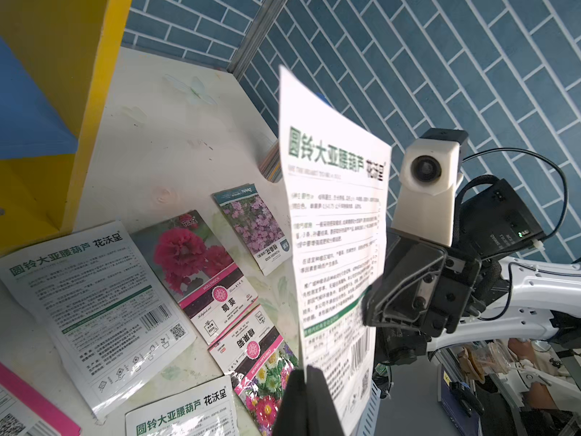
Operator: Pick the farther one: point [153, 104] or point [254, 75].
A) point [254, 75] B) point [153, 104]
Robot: A
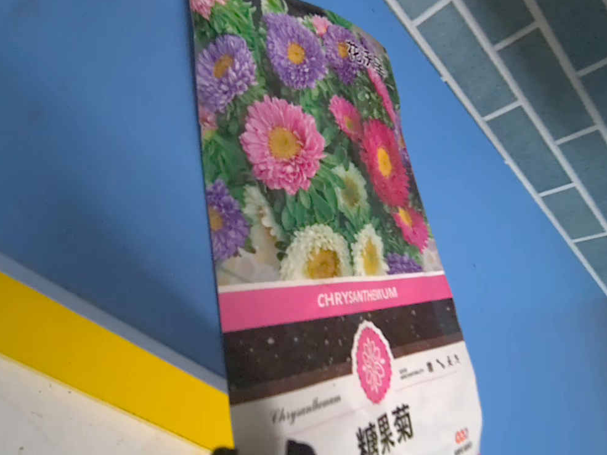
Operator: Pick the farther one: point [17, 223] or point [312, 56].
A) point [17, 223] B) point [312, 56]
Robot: B
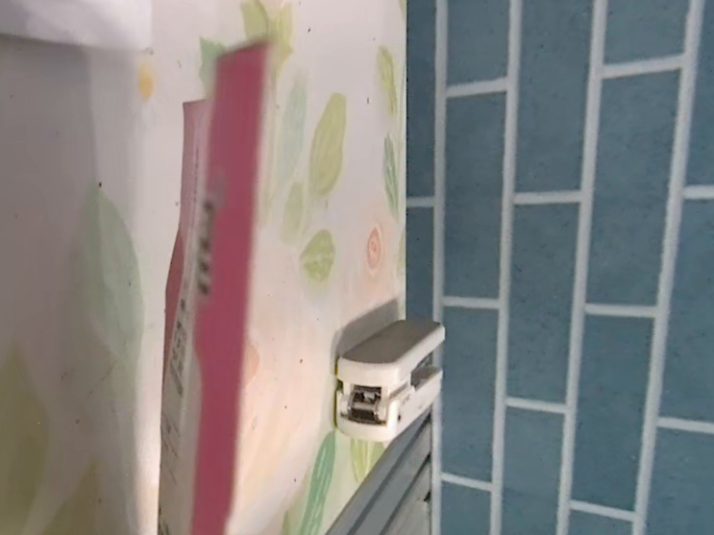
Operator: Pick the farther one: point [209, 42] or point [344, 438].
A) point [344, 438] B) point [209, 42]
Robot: A
